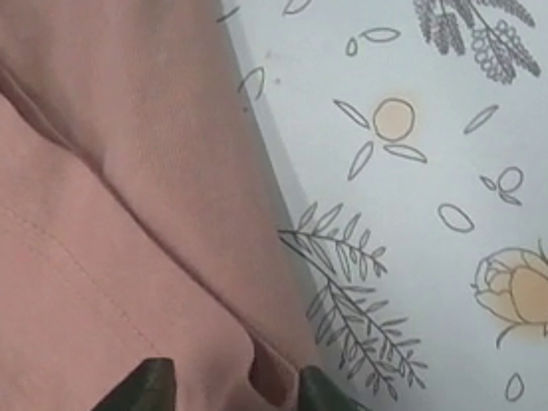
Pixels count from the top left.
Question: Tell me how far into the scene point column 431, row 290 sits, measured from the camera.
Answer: 6.9in or so.

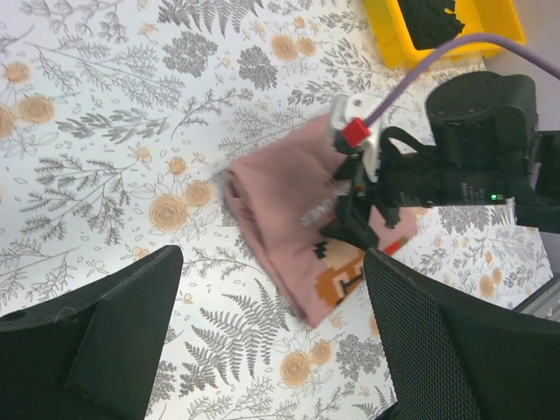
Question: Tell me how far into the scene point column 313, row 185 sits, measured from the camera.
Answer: 17.4in or so.

